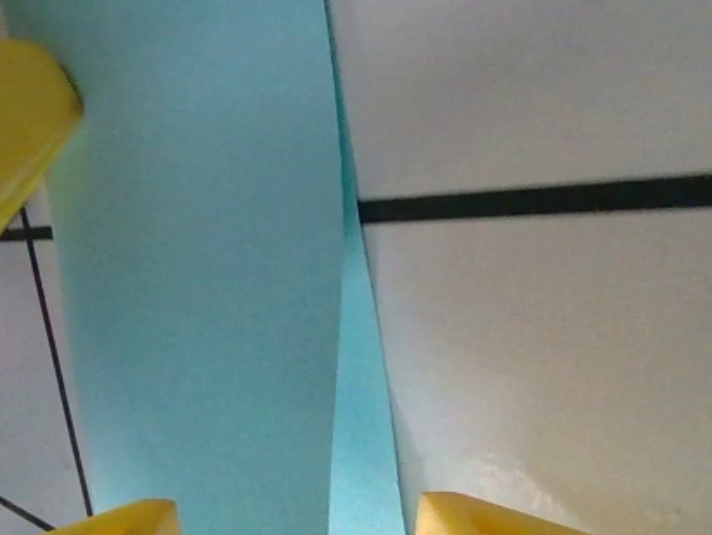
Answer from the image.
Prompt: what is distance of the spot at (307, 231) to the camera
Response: approximately 12cm

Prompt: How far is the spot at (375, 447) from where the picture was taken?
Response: approximately 12cm

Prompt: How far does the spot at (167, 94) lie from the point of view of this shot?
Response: approximately 13cm

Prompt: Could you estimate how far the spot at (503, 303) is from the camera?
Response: approximately 10cm

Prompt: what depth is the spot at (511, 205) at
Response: approximately 9cm

